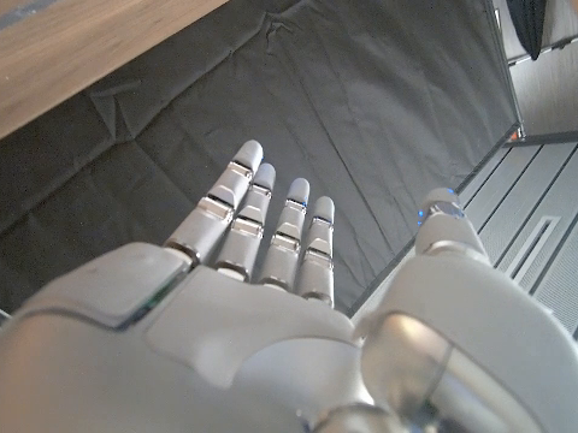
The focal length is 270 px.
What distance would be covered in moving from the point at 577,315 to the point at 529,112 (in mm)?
1516

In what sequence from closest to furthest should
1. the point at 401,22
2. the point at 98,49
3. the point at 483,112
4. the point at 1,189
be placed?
the point at 98,49, the point at 1,189, the point at 401,22, the point at 483,112

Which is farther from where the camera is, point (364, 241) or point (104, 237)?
point (364, 241)

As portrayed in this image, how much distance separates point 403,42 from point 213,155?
0.644 meters

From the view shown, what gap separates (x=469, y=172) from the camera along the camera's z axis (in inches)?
40.19

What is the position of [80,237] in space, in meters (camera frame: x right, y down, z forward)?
(-0.412, 0.039, 0.538)

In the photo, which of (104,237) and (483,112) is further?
(483,112)

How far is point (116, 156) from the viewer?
544 mm

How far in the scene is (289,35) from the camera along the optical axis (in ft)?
2.150

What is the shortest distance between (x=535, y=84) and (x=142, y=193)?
2.507 m

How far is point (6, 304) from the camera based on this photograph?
0.503 metres

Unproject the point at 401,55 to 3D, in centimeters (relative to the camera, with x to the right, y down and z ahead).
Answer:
(33.6, -44.1, 80.4)

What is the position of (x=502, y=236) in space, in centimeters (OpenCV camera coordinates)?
(124.6, 10.9, 152.6)

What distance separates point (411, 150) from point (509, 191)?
1.312 m

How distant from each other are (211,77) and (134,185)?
26.9 centimetres

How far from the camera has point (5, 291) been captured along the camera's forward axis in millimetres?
500

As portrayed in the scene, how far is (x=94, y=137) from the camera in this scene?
52.5 cm

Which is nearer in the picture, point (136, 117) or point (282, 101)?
point (136, 117)

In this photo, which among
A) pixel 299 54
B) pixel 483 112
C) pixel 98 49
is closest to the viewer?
pixel 98 49

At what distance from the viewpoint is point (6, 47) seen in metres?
0.300

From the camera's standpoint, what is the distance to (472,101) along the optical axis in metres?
0.973

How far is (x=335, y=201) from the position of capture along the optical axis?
2.585 ft

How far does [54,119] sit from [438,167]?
1.059 m
